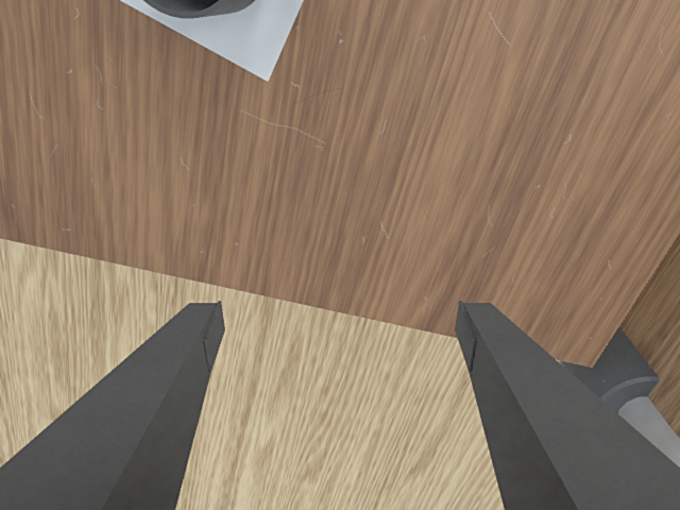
In the photo, pixel (425, 56) is found to the right of the gripper.
Measured at the fingertips, my distance to pixel (576, 66) is 32.2 cm.
In the wrist camera frame, the gripper points at pixel (425, 56) by going up.
